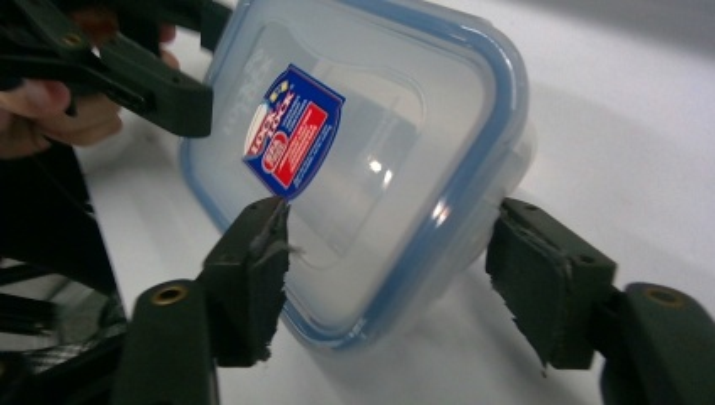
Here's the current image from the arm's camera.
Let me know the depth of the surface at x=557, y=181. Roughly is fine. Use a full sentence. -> The distance between the lens and the surface at x=557, y=181 is 136 mm.
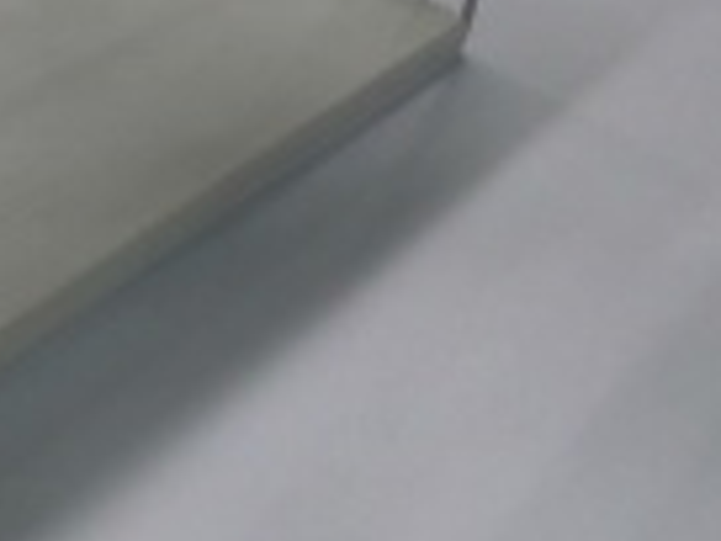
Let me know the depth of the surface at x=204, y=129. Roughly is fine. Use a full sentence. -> The distance between the lens and the surface at x=204, y=129 is 340 mm.
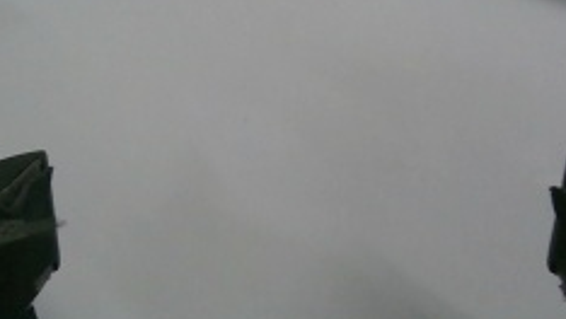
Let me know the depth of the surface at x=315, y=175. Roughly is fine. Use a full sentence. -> The distance between the lens and the surface at x=315, y=175 is 167 mm.
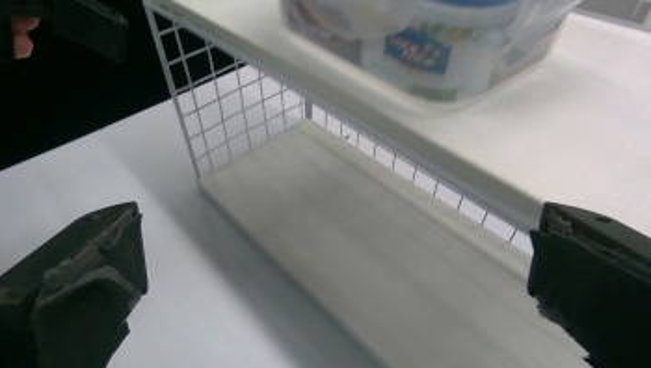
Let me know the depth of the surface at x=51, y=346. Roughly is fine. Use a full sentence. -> The distance between the lens and the surface at x=51, y=346 is 53 mm.
